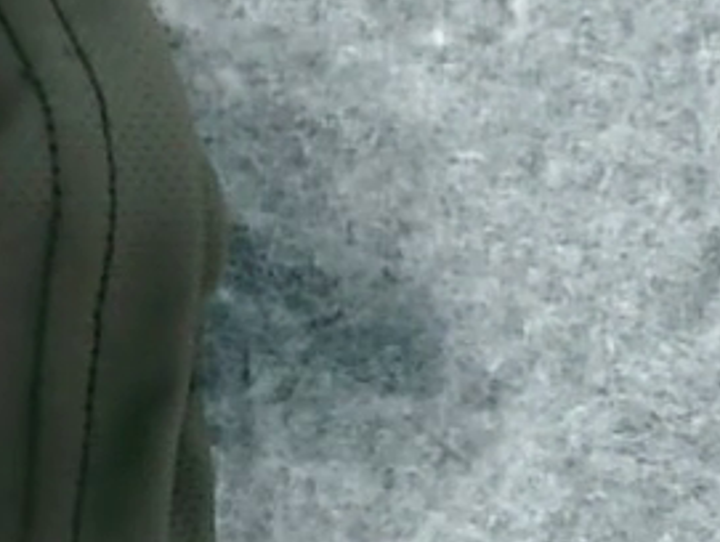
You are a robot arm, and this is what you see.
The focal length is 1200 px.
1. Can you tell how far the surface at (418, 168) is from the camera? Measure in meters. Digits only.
0.179
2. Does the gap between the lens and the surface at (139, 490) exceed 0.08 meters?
yep
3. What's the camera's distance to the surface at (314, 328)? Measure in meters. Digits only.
0.172
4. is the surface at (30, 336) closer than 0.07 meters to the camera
nope
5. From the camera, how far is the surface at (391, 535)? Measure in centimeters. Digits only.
16.7
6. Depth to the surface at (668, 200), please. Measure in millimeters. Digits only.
181
